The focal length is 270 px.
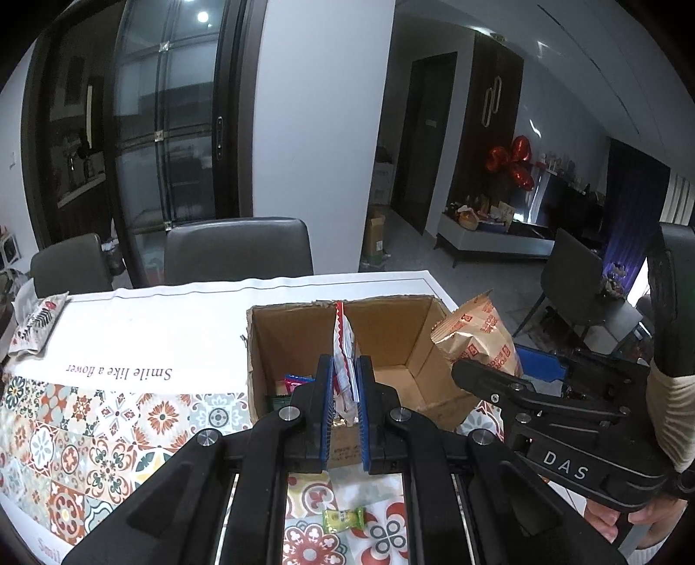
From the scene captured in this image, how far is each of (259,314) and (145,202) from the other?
1373mm

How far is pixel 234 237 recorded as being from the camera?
57.9 centimetres

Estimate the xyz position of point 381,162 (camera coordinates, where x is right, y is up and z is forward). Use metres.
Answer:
(0.486, 1.734, 3.150)

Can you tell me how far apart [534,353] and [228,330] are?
45.4cm

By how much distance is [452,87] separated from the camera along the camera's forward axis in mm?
1822

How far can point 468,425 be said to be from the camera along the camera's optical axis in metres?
0.336

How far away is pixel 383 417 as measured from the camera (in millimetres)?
82

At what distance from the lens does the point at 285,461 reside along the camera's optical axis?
0.215 ft

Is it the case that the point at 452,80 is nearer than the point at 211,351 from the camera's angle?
No

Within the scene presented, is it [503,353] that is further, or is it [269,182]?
[269,182]

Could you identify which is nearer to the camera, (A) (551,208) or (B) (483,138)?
(B) (483,138)

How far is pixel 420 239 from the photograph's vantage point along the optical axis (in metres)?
2.679

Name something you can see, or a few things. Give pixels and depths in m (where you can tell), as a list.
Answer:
- patterned tablecloth [87, 435]
- thin red-and-white sachet [343, 343]: 0.118 m
- green candy [343, 520]: 0.217 m

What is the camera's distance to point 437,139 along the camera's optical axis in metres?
2.297

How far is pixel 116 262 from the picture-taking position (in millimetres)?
1582

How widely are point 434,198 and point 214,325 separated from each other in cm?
258.9

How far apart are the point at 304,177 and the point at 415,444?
1279 millimetres

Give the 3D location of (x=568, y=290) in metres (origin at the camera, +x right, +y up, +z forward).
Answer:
(1.192, 0.030, 1.050)
